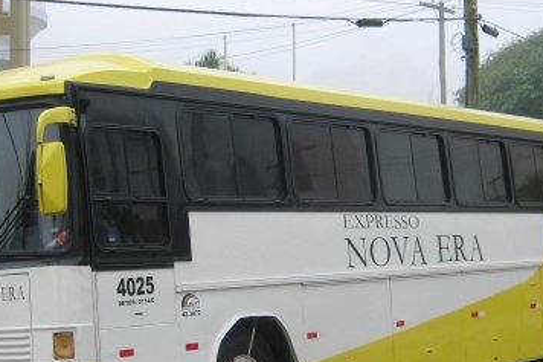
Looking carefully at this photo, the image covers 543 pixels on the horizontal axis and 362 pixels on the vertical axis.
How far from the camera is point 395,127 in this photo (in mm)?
11108

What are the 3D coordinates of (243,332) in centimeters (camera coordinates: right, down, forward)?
(-23, 125, 890)

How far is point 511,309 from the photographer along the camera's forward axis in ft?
41.2

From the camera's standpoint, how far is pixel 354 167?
10.4 m

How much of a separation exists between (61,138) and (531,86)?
28102 millimetres

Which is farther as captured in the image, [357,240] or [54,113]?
[357,240]

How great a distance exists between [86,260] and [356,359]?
3.45m

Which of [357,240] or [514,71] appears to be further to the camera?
[514,71]

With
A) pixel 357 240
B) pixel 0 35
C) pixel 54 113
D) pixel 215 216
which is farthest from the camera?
pixel 0 35

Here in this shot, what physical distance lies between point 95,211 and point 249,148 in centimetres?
195

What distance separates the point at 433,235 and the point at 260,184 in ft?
9.33

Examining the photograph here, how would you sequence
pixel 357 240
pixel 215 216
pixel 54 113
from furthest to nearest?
pixel 357 240 > pixel 215 216 > pixel 54 113

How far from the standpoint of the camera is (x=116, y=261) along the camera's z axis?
7753mm

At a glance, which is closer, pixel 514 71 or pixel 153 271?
pixel 153 271

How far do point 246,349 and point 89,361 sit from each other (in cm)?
183

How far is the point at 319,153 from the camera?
1000 cm

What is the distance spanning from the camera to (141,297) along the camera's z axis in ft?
26.0

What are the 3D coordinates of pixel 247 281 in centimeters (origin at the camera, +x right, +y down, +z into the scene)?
(-20, 84, 891)

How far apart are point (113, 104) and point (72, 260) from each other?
129 centimetres

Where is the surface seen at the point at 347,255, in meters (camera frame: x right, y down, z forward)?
(0.71, 0.70, 10.09)

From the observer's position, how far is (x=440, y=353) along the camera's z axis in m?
11.2

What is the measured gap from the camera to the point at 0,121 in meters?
7.90

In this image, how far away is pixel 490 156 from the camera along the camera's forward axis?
12650 mm
